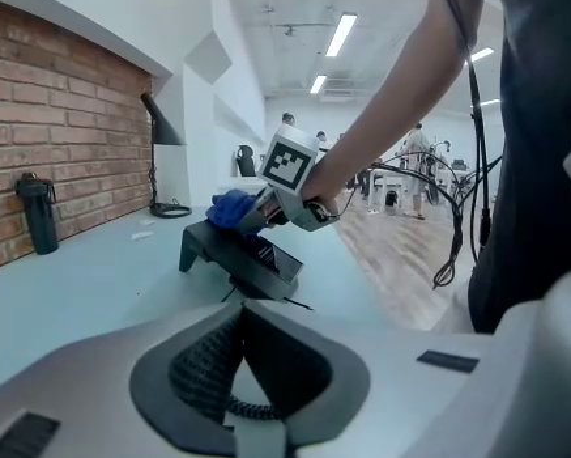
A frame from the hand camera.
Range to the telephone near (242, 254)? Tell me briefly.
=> That's 318 millimeters.
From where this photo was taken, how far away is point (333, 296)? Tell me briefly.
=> Close to 337 millimeters.
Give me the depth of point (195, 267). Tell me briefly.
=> Roughly 370 millimeters from the viewpoint.
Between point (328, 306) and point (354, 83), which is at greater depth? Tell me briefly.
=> I'd go with point (354, 83).
